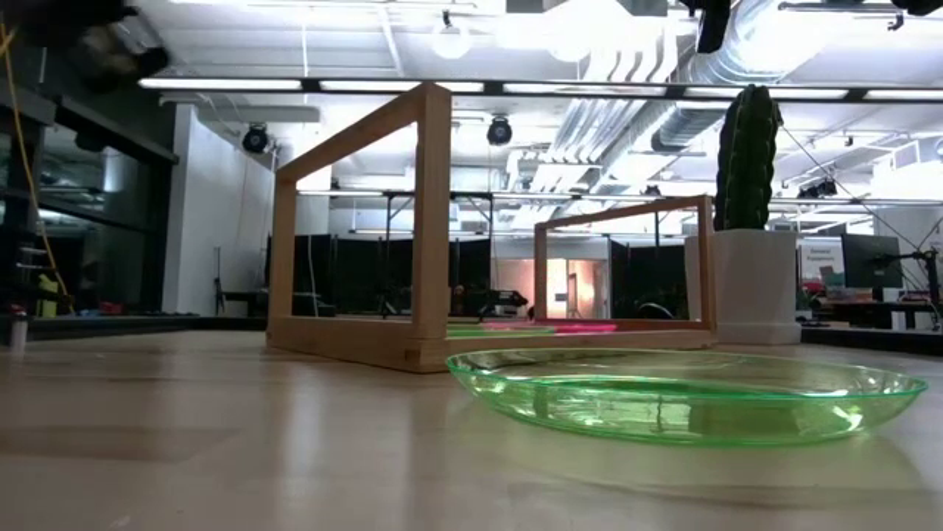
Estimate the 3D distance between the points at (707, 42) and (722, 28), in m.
0.01
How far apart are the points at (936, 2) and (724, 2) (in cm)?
15.1
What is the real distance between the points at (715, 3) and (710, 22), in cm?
2.6
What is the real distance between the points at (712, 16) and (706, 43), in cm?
2.4
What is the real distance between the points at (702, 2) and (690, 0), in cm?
1.8
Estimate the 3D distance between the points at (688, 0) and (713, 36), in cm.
3.9
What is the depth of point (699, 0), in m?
0.42
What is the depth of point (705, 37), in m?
0.43
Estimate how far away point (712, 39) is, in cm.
42.6
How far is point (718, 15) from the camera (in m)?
0.41
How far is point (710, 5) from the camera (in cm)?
42.5
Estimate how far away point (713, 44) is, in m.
0.43
